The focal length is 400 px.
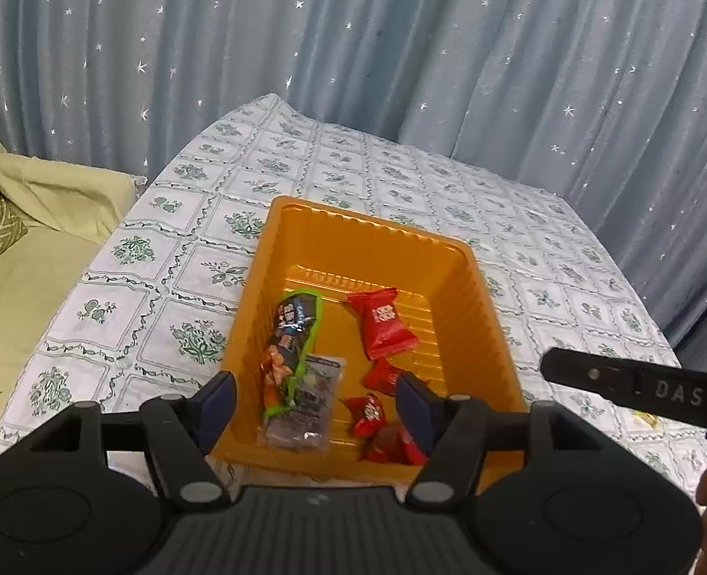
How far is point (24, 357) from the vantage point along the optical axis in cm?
53.0

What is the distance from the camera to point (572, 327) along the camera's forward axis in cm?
48.4

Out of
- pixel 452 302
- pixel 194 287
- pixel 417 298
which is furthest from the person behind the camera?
pixel 417 298

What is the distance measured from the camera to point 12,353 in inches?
20.67

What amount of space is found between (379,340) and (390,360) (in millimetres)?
22

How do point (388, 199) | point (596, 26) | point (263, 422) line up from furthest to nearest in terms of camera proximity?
point (596, 26) > point (388, 199) > point (263, 422)

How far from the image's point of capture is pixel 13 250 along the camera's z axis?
69.3 centimetres

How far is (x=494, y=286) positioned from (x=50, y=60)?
111.4 centimetres

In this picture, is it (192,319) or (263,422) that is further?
(192,319)

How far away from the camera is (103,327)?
281 millimetres

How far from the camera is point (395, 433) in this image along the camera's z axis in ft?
0.878

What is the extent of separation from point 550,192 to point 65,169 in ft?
4.036

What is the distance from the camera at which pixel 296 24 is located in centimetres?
69.0

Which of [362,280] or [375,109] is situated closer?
[362,280]

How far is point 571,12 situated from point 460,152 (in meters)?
0.477

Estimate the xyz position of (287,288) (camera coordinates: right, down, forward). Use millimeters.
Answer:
(-65, 1, 384)

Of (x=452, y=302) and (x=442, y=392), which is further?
(x=452, y=302)

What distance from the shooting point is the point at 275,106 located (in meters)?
0.739

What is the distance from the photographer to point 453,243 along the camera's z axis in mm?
418

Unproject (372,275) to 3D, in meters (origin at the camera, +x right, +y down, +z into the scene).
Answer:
(0.020, -0.013, 0.423)

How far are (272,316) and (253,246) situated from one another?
0.124 meters

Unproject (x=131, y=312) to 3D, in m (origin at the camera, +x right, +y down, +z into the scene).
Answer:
(-0.190, 0.022, 0.302)

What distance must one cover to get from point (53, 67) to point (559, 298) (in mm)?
1212
